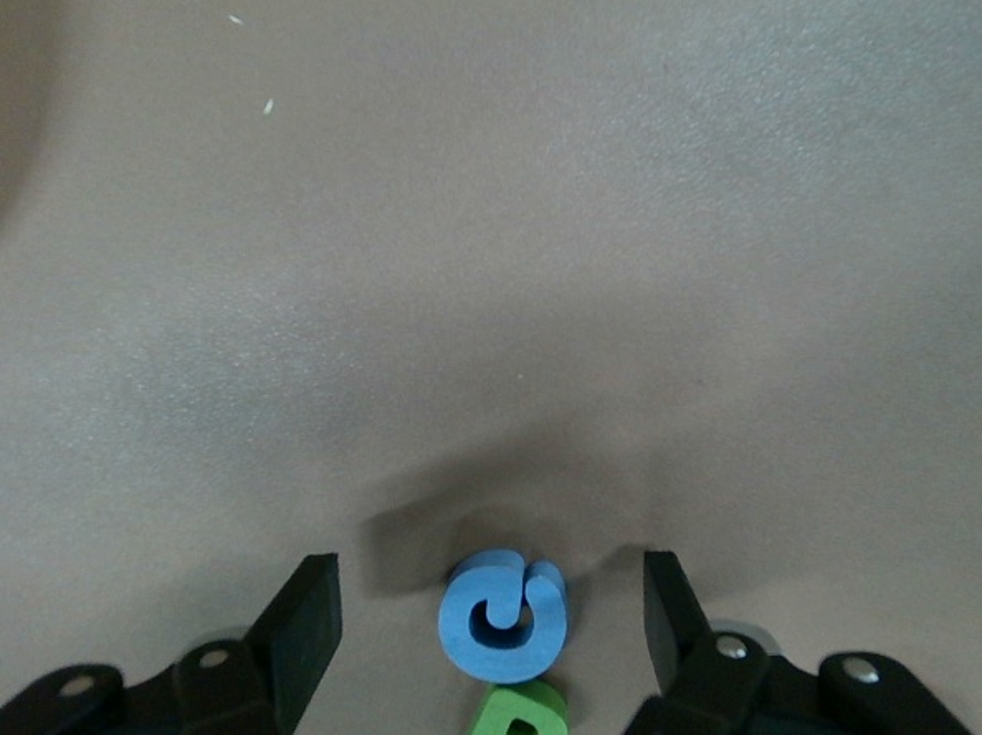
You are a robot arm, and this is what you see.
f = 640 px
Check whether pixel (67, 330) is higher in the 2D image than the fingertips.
Yep.
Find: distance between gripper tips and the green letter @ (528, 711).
3.4 cm.
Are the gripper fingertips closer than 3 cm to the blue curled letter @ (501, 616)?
Yep.
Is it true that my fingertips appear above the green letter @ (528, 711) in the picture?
Yep.
